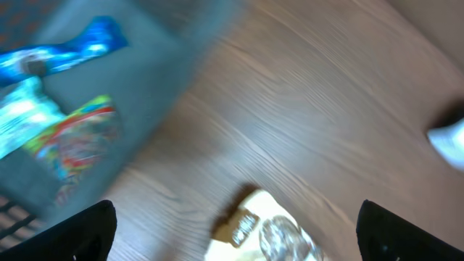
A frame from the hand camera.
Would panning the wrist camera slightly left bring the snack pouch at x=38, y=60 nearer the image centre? yes
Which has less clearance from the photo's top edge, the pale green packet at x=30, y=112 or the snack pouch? the snack pouch
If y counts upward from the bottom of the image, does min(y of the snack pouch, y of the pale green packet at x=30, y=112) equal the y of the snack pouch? no
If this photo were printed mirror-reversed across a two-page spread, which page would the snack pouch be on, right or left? right
